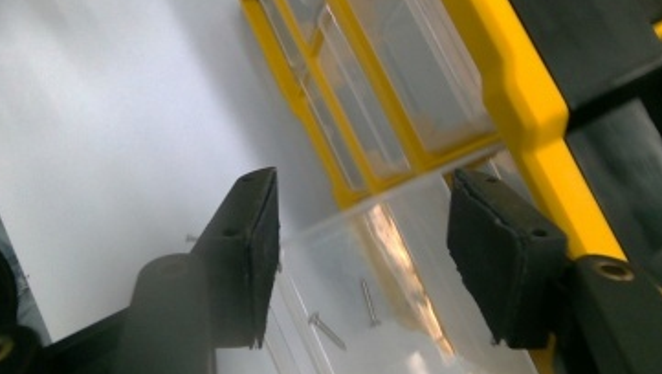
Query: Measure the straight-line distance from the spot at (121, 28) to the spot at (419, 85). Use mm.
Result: 361 millimetres
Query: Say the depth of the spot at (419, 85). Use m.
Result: 0.201 metres
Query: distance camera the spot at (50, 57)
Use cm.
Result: 39.7 centimetres
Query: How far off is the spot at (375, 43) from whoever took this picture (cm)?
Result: 22.3 centimetres
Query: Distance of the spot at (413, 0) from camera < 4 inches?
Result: Nope
